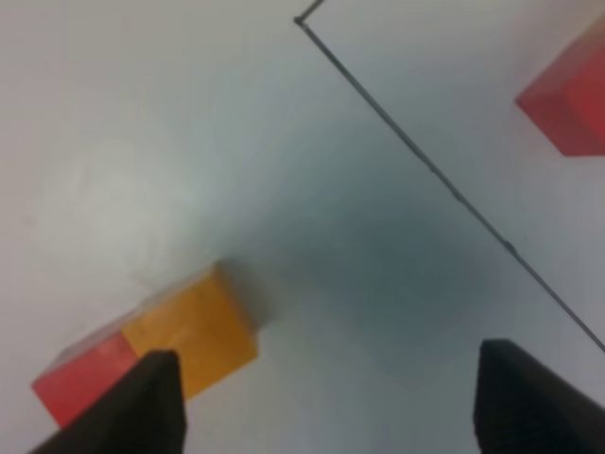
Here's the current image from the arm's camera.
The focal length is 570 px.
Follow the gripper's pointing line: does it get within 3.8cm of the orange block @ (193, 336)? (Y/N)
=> N.
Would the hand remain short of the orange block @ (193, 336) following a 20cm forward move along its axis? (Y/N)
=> N.
